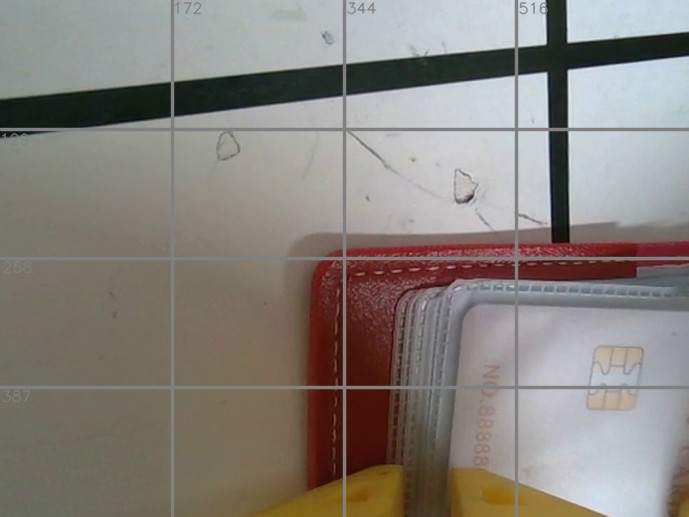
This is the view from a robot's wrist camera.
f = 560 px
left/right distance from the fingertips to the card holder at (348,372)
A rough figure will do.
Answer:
Left 12 mm
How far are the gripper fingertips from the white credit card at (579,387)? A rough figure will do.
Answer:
31 mm
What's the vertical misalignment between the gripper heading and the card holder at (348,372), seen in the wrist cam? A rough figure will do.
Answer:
Up 23 mm
